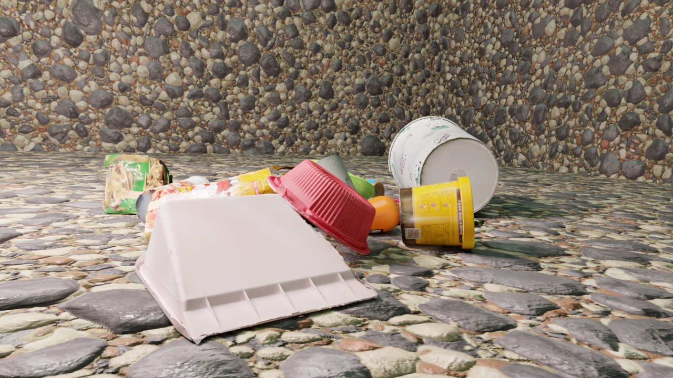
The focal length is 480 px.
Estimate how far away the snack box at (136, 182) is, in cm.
99.9
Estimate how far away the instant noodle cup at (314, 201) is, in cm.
73.4
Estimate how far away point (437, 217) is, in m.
0.74
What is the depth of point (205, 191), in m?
0.75
